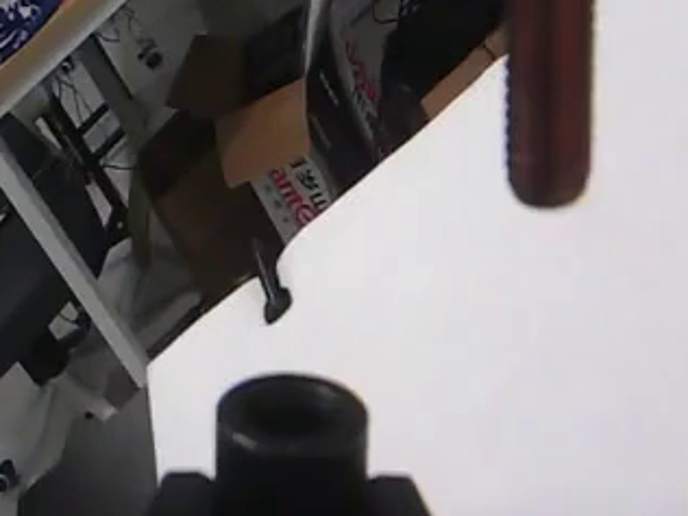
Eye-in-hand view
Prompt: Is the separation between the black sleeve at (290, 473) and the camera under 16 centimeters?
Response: yes

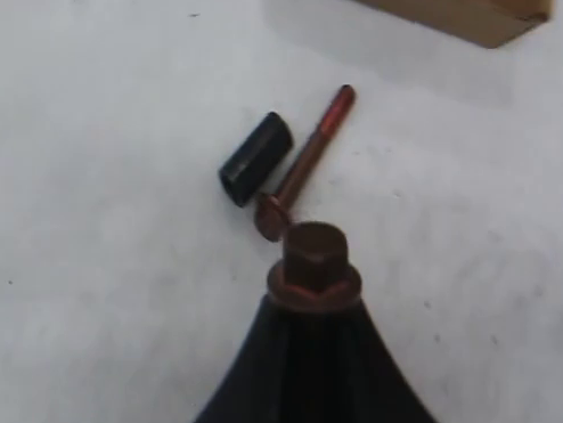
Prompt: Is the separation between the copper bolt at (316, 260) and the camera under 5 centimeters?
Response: no

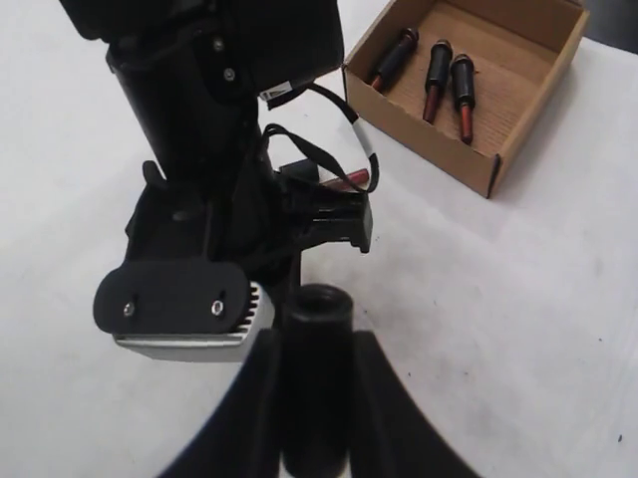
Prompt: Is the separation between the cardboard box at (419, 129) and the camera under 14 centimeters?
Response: no

